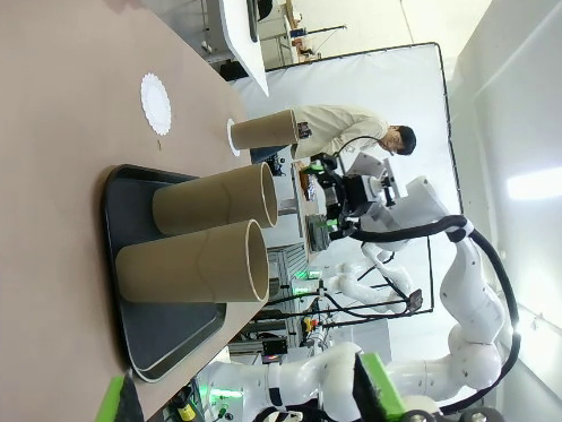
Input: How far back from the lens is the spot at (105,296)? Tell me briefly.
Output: 40 centimeters, roughly.
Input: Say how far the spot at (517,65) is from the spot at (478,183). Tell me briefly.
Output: About 136 centimeters apart.
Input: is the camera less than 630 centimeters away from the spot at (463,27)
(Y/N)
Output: Y
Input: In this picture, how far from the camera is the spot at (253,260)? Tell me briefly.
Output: The spot at (253,260) sits about 45 centimeters away.
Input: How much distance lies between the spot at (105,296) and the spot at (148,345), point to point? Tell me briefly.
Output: The distance is about 10 centimeters.
